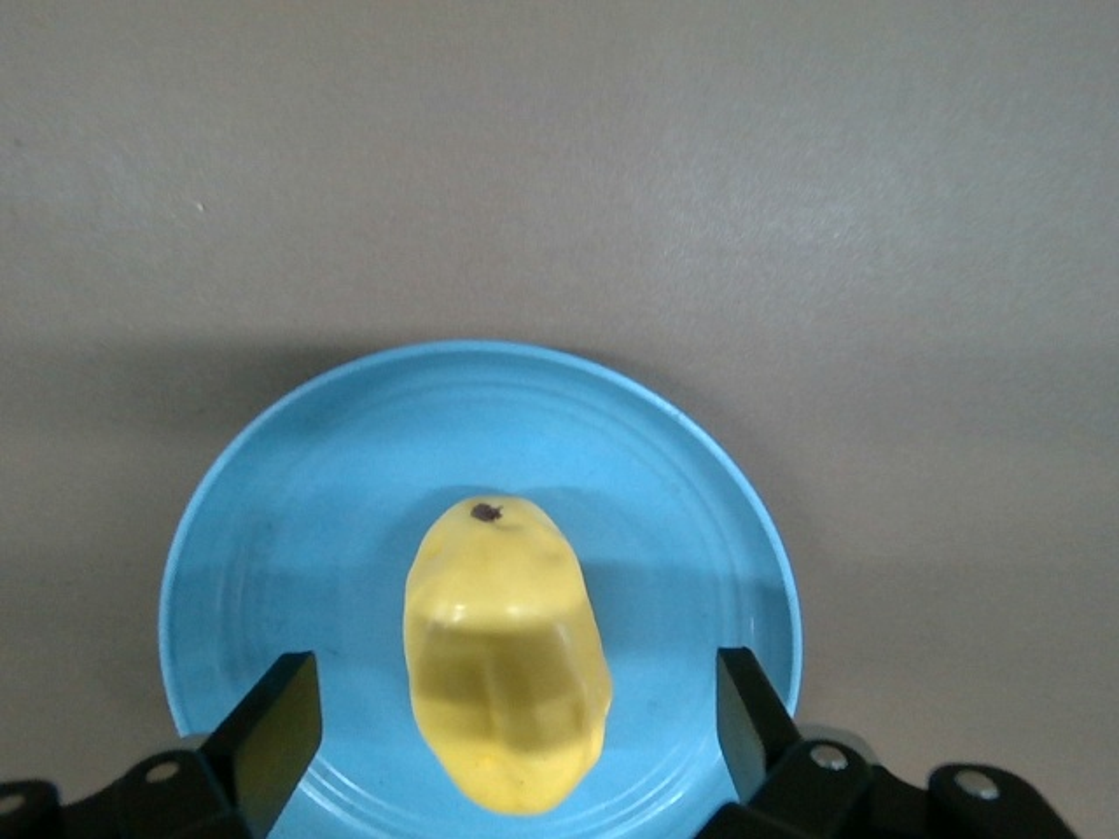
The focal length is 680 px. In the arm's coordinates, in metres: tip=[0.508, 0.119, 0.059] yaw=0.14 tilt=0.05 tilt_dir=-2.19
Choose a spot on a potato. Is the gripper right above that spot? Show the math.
Potato: at (506, 654)
Going straight down, the gripper lands at: (519, 664)
Error right in the picture ≈ -0.003 m
Error up in the picture ≈ 0.002 m
Picture right, in the arm's axes = (cos(yaw), sin(yaw)) = (cos(0.14), sin(0.14)) = (0.990, 0.140)
Picture up, in the arm's axes = (-sin(yaw), cos(yaw)) = (-0.140, 0.990)
Move = error right · picture right + error up · picture up = -0.003 · (0.990, 0.140) + 0.002 · (-0.140, 0.990) = (-0.003, 0.002) m
Target = tip + move = (0.508, 0.119) + (-0.003, 0.002) = (0.505, 0.121) m
Distance to move = √((-0.003)² + 0.002²) = 0.004 m
Lined up (within 0.02 m)? 0.004 < 0.02, so yes
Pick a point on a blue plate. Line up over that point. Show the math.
Blue plate: at (317, 509)
Going straight down, the gripper lands at: (519, 664)
Error right in the picture ≈ -0.068 m
Error up in the picture ≈ 0.025 m
Picture right, in the arm's axes = (cos(yaw), sin(yaw)) = (cos(0.14), sin(0.14)) = (0.990, 0.140)
Picture up, in the arm's axes = (-sin(yaw), cos(yaw)) = (-0.140, 0.990)
Move = error right · picture right + error up · picture up = -0.068 · (0.990, 0.140) + 0.025 · (-0.140, 0.990) = (-0.071, 0.015) m
Target = tip + move = (0.508, 0.119) + (-0.071, 0.015) = (0.437, 0.134) m
Distance to move = √((-0.071)² + 0.015²) = 0.073 m
Lined up before the move (within 0.02 m)? 0.073 ≥ 0.02, so no
